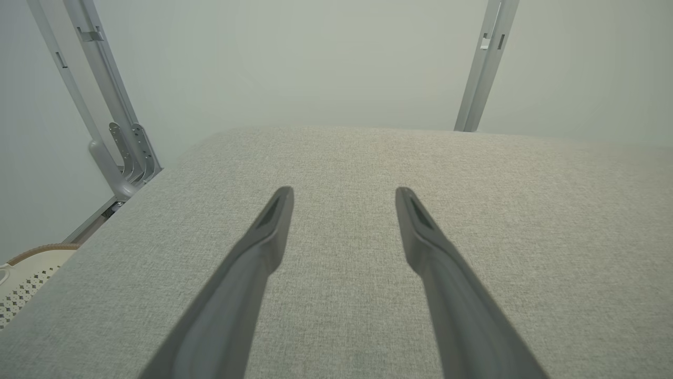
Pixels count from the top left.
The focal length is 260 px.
> how about point <143, 143>, is it farther than 20 inches from the camera
Answer yes or no.
Yes.
> Give me the range from the camera to point <265, 238>.
3.0 inches.
> hey which is further back, point <185, 217> or point <539, 164>
Point <539, 164>.
> Estimate the camera's range to point <579, 72>.
26.3 inches.
